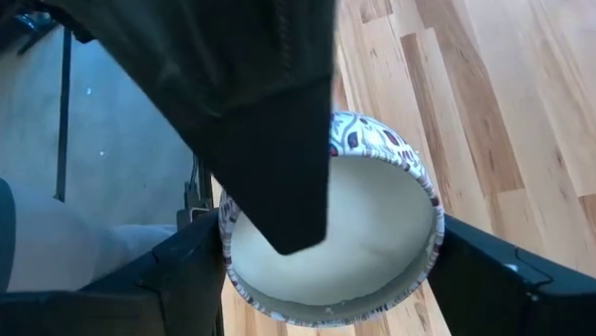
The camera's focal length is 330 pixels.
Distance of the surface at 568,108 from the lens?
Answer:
The image puts the surface at 568,108 at a depth of 36.7 cm.
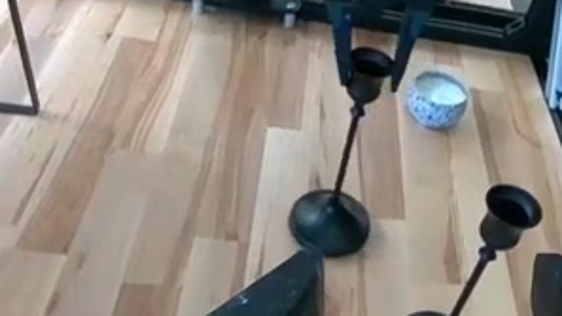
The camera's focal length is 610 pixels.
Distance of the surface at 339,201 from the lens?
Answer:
The image puts the surface at 339,201 at a depth of 50.7 cm.
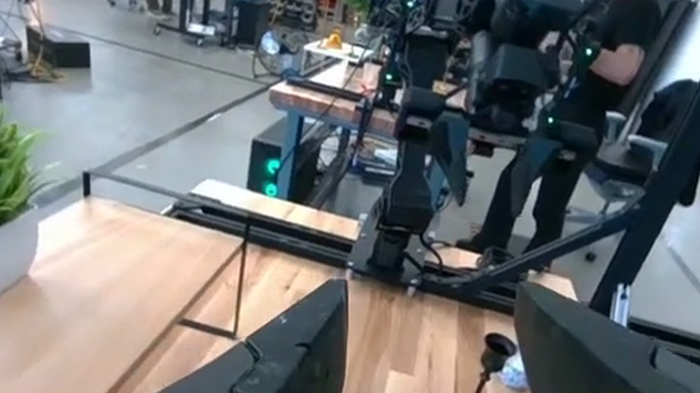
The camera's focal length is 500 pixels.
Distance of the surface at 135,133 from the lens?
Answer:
The image puts the surface at 135,133 at a depth of 359.2 cm.
